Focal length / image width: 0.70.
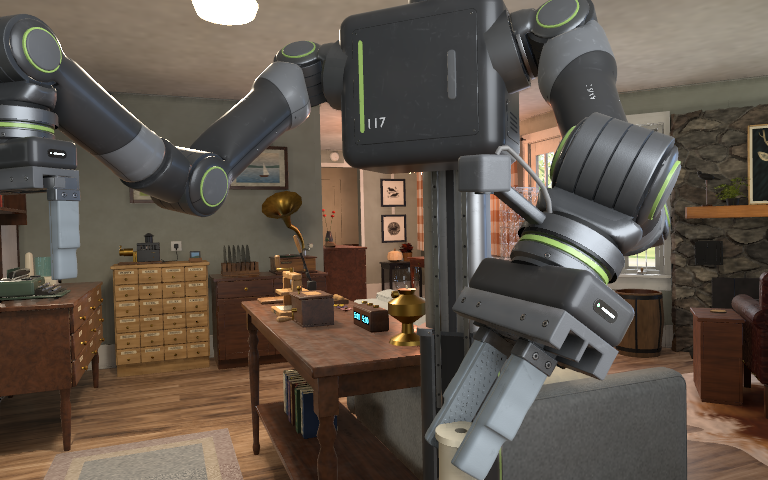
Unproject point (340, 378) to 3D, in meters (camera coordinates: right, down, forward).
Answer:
(-0.118, 0.375, 1.467)

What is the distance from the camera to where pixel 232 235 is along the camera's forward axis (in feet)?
16.107

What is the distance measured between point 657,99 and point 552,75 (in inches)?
185.86

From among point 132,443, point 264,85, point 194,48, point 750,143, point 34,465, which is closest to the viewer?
point 264,85

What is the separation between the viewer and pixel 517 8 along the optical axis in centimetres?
297.1

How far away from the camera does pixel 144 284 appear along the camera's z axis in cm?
427.3

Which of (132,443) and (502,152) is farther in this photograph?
(132,443)

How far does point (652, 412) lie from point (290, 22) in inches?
104.26

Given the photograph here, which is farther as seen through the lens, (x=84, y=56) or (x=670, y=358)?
(x=670, y=358)

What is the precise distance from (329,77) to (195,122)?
420.4 centimetres

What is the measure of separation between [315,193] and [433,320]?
13.761 feet

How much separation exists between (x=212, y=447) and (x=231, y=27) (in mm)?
2338

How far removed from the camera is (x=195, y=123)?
478.0cm

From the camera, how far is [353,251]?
5.697 m

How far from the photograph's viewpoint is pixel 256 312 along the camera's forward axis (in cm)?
236.5

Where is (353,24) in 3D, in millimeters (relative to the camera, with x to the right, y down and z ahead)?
(-52, -370, 930)

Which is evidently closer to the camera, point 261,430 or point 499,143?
point 499,143

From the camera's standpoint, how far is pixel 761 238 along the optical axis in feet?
14.393

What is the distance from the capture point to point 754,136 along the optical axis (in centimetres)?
435.8

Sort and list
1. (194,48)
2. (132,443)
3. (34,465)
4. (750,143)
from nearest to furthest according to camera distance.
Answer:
(34,465) → (132,443) → (194,48) → (750,143)

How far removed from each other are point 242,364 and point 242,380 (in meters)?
0.412

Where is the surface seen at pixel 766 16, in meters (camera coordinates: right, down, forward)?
(2.234, -1.305, 3.169)

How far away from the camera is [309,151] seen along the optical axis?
5.162m
